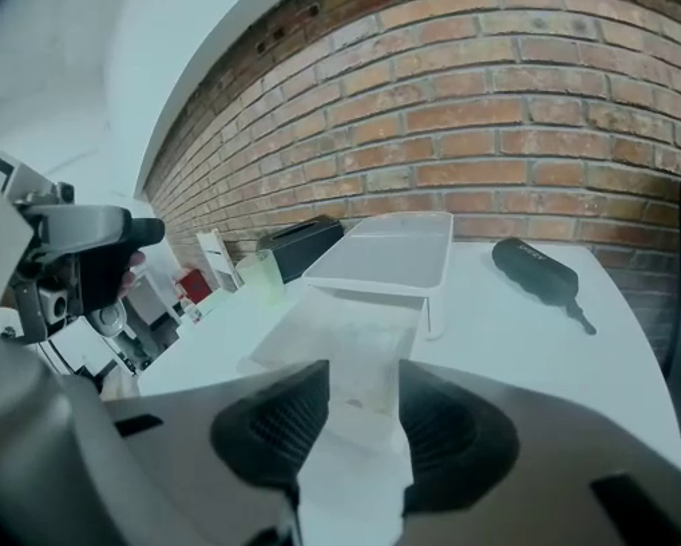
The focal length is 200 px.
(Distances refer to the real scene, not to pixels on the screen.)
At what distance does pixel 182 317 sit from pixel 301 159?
1136 mm

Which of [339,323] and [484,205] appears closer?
[339,323]

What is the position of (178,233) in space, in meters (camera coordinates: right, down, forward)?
(-1.406, -0.325, 1.511)

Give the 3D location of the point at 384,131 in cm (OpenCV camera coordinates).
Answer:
(8.8, -30.4, 37.0)

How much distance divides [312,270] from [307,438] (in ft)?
0.777

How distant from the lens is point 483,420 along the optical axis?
49mm

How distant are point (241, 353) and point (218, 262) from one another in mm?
911

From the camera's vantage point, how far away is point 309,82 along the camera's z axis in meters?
0.379

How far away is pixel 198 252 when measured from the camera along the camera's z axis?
1411 mm

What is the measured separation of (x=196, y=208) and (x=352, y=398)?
1.316 metres

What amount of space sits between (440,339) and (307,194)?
1.712 ft

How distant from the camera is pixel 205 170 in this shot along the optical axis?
801 mm

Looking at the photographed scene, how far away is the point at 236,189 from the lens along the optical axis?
0.746 metres

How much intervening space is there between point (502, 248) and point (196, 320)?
4.109ft

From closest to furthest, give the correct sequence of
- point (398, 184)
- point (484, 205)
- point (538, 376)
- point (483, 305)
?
point (538, 376) < point (483, 305) < point (484, 205) < point (398, 184)

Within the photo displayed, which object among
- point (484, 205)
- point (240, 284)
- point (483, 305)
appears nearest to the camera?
point (483, 305)

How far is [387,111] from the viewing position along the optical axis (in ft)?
1.126

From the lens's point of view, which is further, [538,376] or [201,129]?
[201,129]

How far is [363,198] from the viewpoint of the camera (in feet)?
1.606

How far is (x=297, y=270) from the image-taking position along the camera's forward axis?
46.9cm

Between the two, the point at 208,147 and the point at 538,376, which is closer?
the point at 538,376

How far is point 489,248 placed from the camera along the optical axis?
14.10 inches

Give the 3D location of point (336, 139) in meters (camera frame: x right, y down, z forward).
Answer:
(-0.016, -0.323, 0.437)
